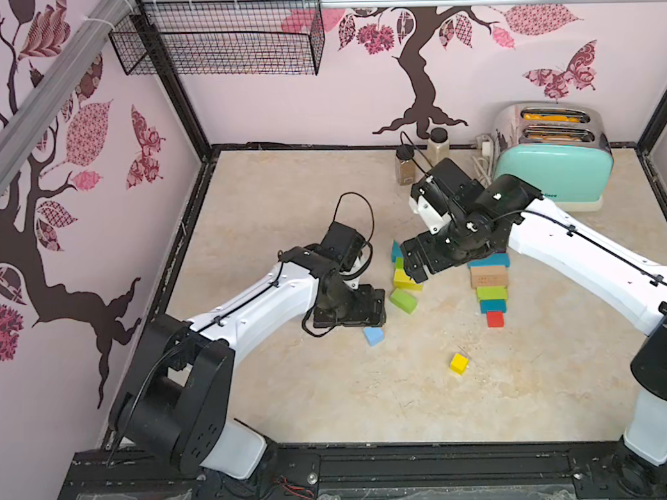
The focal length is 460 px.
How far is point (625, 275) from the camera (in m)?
0.488
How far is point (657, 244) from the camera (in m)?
1.052
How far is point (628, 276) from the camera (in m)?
0.486
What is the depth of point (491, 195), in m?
0.570
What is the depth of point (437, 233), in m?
0.723
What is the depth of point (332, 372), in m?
0.872
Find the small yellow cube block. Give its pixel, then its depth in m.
(460, 363), 0.857 m
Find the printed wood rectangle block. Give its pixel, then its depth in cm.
(478, 279), 97.8 cm
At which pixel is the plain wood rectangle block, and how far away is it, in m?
(478, 273), 0.990 m
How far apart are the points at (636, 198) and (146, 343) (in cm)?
107.6
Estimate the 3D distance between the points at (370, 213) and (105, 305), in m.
0.540
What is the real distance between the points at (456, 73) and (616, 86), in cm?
40.1
